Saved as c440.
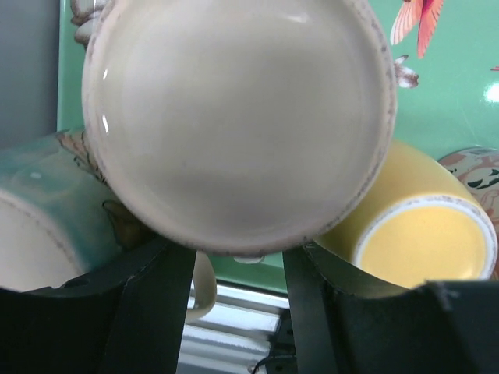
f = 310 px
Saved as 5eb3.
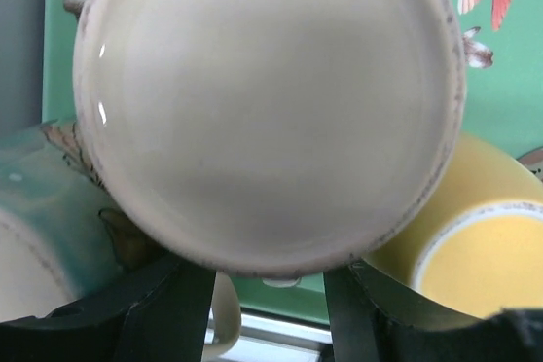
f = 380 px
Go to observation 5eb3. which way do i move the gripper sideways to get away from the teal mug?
right

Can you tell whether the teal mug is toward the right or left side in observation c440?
left

